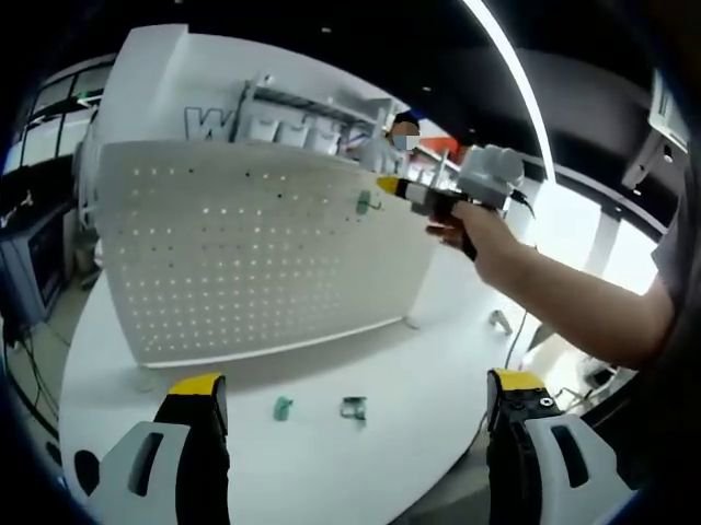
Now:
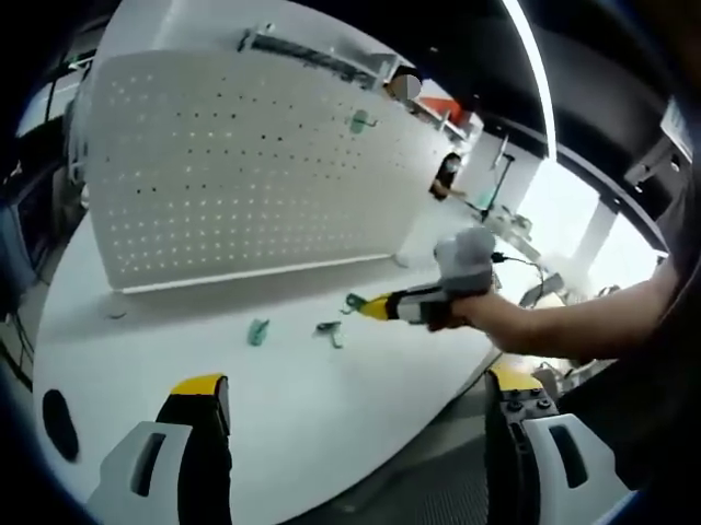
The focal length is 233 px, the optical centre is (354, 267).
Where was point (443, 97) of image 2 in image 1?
[440, 136]
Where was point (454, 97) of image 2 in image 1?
[451, 134]
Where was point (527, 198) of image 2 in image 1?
[531, 225]
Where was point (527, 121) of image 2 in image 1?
[523, 148]
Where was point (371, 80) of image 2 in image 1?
[370, 127]
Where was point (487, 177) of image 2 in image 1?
hidden
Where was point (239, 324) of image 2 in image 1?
[264, 400]
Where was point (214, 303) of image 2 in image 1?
[238, 381]
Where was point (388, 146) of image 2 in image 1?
[393, 220]
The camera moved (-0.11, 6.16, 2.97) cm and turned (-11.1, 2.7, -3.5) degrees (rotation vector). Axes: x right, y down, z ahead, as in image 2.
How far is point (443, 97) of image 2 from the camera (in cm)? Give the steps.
Match in image 1: (440, 136)
Lens distortion: too large to triangulate
Depth: about 330.4 cm
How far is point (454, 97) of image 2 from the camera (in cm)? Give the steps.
Match in image 1: (451, 134)
Lens distortion: too large to triangulate
Depth: about 330.3 cm
